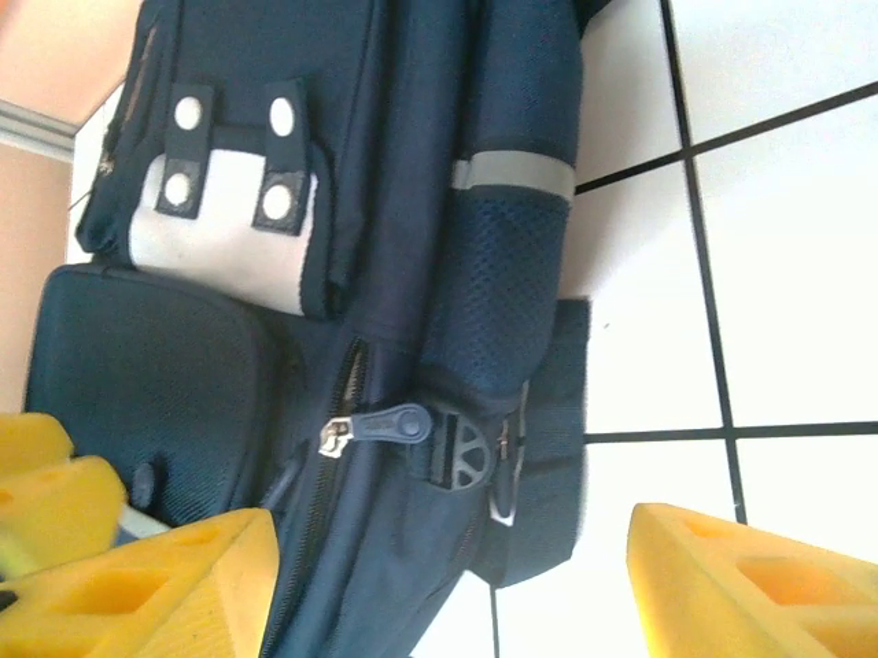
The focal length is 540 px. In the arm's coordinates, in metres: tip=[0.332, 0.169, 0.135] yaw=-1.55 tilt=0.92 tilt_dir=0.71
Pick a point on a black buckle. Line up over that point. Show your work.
Black buckle: pixel (464, 453)
Spot straight below the gripper: (680, 484)
Gap right in the picture ~ -0.051 m
Gap up in the picture ~ 0.012 m
Picture right, in the arm's axes = (cos(yaw), sin(yaw)) = (cos(-1.55), sin(-1.55)) = (0.021, -1.000)
Picture up, in the arm's axes = (-sin(yaw), cos(yaw)) = (1.000, 0.021)
Move = gap right * picture right + gap up * picture up = -0.051 * (0.021, -1.000) + 0.012 * (1.000, 0.021) = (0.011, 0.051) m
New position = tip + move = (0.332, 0.169) + (0.011, 0.051) = (0.343, 0.220) m
Length of the move = sqrt(0.011**2 + 0.051**2) = 0.052 m
Lined up before moving (within 0.02 m)? 0.052 >= 0.02, so no
